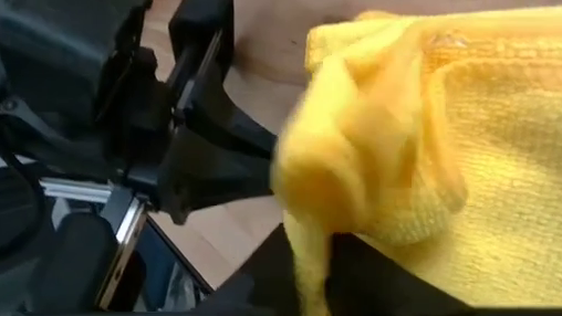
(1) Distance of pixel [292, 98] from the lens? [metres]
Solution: roughly 0.211m
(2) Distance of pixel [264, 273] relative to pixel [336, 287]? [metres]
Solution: roughly 0.023m
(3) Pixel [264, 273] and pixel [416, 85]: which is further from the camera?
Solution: pixel [416, 85]
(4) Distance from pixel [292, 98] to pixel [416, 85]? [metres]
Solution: roughly 0.114m
